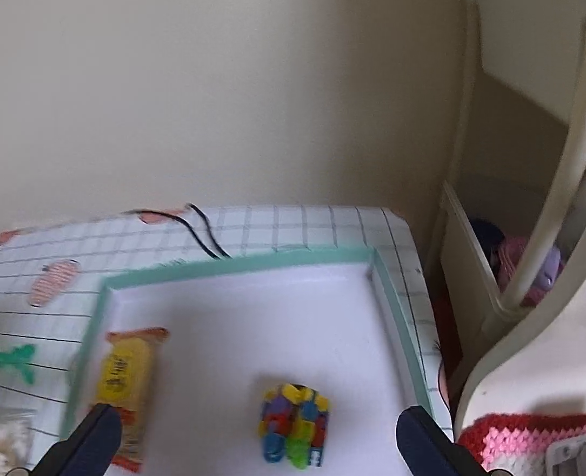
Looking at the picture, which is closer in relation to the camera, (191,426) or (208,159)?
(191,426)

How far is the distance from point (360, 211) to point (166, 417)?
27.5cm

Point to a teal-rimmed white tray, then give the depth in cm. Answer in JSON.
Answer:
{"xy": [391, 295], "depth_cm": 22.6}

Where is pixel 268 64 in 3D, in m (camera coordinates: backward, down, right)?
(-0.338, -0.198, -0.022)

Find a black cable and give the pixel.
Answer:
(210, 234)

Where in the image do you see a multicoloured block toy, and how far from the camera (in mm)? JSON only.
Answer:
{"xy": [295, 425], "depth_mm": 149}

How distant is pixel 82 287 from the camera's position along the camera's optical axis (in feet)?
0.944

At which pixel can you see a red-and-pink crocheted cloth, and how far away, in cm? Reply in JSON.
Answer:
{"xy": [526, 431], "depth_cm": 16.4}

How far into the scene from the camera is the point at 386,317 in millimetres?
234

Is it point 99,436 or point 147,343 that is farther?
point 147,343

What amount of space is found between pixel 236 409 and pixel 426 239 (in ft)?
1.236

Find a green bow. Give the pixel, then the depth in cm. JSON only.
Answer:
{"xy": [10, 361], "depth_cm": 20.2}

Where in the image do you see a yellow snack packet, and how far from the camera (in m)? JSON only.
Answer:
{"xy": [126, 377], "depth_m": 0.180}

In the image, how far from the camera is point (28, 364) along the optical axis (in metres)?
0.213

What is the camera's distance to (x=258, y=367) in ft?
0.700

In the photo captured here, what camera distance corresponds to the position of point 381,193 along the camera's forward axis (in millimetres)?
433

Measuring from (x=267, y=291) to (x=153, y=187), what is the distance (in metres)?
0.273

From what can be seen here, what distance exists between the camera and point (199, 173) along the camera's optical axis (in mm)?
426

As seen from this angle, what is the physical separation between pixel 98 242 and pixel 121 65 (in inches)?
8.77

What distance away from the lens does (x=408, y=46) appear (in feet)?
1.024

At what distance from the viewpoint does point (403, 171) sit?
40.9 centimetres

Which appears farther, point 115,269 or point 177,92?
point 177,92

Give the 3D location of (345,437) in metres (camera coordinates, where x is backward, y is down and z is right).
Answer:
(-0.173, 0.118, 0.035)
